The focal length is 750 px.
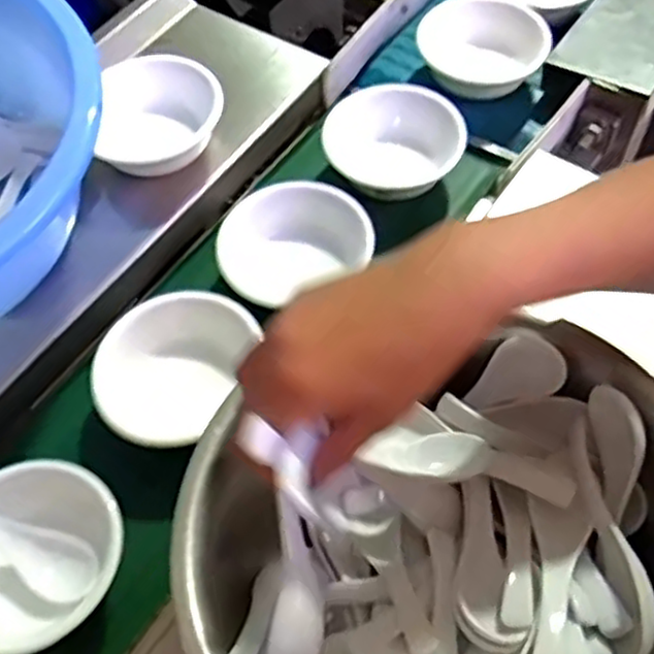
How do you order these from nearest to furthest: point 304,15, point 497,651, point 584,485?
point 497,651 < point 584,485 < point 304,15

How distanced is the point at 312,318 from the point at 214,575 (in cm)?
13.6

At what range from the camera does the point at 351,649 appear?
354mm

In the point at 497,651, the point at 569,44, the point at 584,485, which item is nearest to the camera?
the point at 497,651

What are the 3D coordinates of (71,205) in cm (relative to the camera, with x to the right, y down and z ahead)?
(-18.9, -9.0, 56.2)

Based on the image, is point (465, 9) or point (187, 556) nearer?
point (187, 556)

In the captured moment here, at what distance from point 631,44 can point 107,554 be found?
22.65 inches

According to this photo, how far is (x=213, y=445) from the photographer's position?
0.383m

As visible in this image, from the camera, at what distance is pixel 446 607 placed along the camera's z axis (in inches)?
14.39

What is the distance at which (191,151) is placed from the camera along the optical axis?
60.2 cm

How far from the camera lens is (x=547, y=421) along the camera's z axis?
0.403 meters

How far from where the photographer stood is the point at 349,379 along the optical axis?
30.1 centimetres

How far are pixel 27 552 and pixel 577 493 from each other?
1.075 ft

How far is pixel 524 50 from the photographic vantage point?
0.671 m

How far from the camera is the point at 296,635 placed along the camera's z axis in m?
0.327

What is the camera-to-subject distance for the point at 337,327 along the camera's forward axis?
305 millimetres

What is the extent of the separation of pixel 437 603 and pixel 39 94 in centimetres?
48.2

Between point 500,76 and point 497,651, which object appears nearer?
point 497,651

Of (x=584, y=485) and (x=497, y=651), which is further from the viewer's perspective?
(x=584, y=485)

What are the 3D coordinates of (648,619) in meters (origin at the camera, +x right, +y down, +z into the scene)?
(0.150, 0.136, 0.348)

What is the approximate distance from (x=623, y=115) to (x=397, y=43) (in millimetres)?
224

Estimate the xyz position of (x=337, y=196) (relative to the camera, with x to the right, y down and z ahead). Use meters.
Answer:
(0.008, -0.099, 0.573)

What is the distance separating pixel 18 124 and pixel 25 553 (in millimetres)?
344
